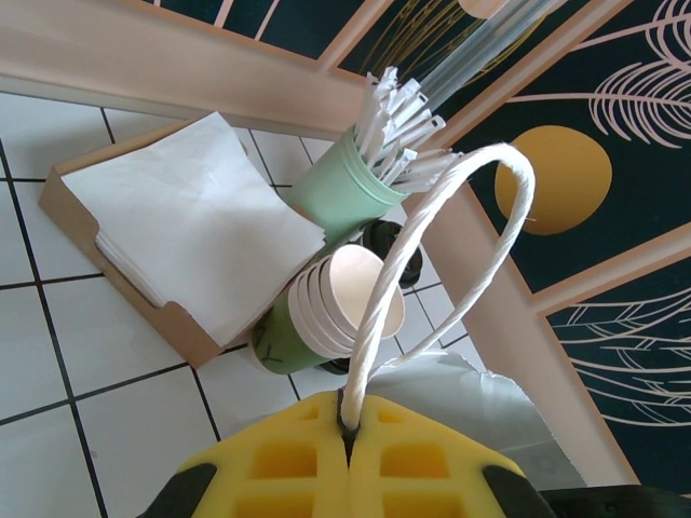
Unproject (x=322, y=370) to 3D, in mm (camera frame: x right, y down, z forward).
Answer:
(-25, 127, 496)

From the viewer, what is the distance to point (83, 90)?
464mm

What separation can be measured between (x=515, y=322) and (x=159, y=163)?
0.626m

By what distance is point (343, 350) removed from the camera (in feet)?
1.180

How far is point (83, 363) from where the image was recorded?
0.339 meters

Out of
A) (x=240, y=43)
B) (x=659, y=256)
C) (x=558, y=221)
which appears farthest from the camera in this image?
(x=558, y=221)

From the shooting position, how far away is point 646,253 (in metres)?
0.622

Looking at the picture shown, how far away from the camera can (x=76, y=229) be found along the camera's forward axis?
36.4cm

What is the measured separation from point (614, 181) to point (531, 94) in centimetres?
19.4

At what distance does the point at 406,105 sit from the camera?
491 millimetres

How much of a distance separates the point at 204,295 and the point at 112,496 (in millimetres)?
169

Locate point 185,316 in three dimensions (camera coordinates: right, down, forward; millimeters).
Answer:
(-133, 47, 359)

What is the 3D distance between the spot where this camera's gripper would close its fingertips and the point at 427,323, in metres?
0.604

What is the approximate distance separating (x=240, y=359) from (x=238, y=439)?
0.378m

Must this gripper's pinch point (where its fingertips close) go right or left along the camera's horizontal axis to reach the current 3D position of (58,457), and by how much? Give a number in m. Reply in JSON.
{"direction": "left", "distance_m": 0.205}

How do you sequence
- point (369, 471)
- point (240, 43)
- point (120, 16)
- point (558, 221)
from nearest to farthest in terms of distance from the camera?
1. point (369, 471)
2. point (120, 16)
3. point (240, 43)
4. point (558, 221)

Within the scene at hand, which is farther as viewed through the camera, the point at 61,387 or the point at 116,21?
the point at 116,21

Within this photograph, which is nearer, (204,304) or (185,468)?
(185,468)

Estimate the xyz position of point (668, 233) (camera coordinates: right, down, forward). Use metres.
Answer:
(0.464, -0.040, 0.603)

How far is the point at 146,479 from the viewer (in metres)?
0.330

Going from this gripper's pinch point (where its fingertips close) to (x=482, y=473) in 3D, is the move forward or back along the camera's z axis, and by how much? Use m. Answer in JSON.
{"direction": "back", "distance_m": 0.032}

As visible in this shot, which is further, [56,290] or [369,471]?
[56,290]

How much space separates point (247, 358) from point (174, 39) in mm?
360

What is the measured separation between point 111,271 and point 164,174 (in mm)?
110

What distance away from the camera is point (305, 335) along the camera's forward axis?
366mm

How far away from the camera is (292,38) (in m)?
0.548

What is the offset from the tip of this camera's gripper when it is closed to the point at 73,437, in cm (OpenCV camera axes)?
(-20.1, 9.6, 21.9)
